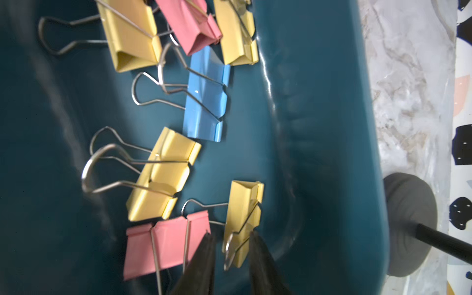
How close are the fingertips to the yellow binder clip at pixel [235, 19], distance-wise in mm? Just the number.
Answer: 124
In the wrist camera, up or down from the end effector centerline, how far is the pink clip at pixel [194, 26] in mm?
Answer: up by 102
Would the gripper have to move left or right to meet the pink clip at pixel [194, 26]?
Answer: left
